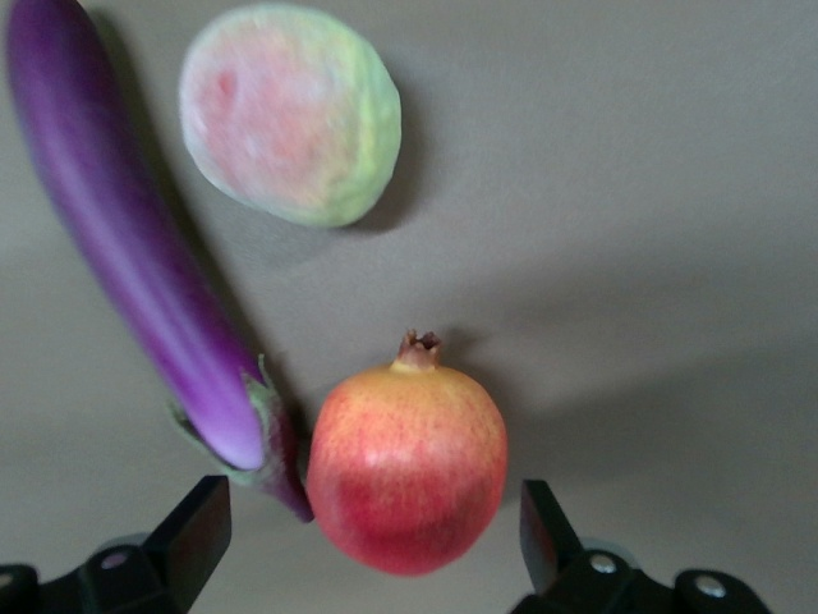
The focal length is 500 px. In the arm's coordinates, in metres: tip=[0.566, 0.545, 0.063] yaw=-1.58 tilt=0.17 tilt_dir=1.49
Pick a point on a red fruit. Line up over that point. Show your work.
Red fruit: at (408, 466)
Where the gripper would land: (379, 489)
Gap right in the picture: about 0.011 m
Gap up in the picture: about 0.010 m
Picture right, in the arm's axes = (cos(yaw), sin(yaw)) = (cos(-1.58), sin(-1.58)) = (-0.009, -1.000)
Picture up, in the arm's axes = (-sin(yaw), cos(yaw)) = (1.000, -0.009)
Move = gap right * picture right + gap up * picture up = 0.011 * (-0.009, -1.000) + 0.010 * (1.000, -0.009) = (0.010, -0.011) m
New position = tip + move = (0.566, 0.545) + (0.010, -0.011) = (0.576, 0.534) m
Distance to move = sqrt(0.010^2 + (-0.011)^2) = 0.015 m
Lined up to begin with (within 0.02 m)? 0.015 < 0.02, so yes
